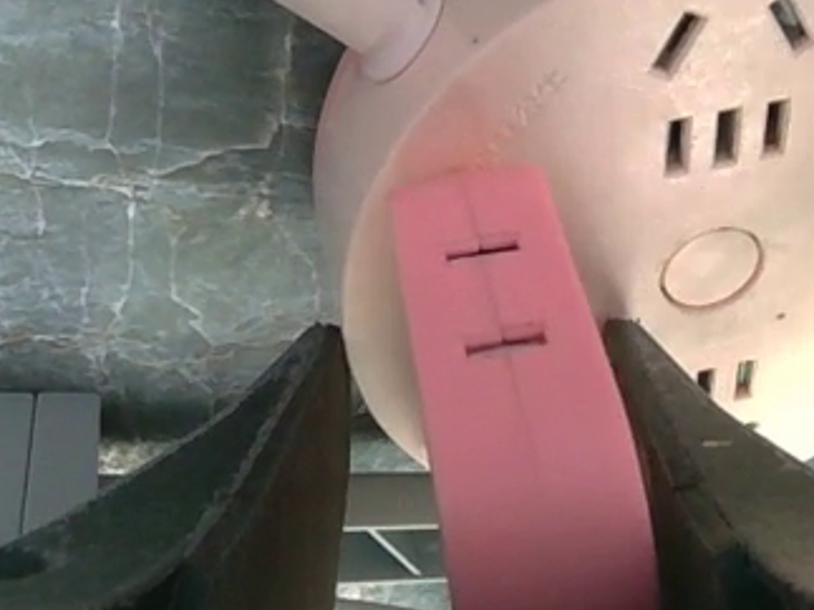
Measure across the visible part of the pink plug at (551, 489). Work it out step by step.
Physical span ≈ 1.8 cm
Endpoints: (437, 508), (644, 475)
Span in the image = √((644 - 437)² + (508 - 475)²) = 210 px
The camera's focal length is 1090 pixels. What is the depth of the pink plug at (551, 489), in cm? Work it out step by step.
Distance = focal length × physical span / span in the image = 1090 × 1.8 / 210 = 9.3 cm
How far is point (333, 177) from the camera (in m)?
0.131
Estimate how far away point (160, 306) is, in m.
0.165
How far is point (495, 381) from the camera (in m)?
0.102
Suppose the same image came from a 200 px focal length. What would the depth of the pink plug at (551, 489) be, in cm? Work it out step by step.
Distance = focal length × physical span / span in the image = 200 × 1.8 / 210 = 1.7 cm
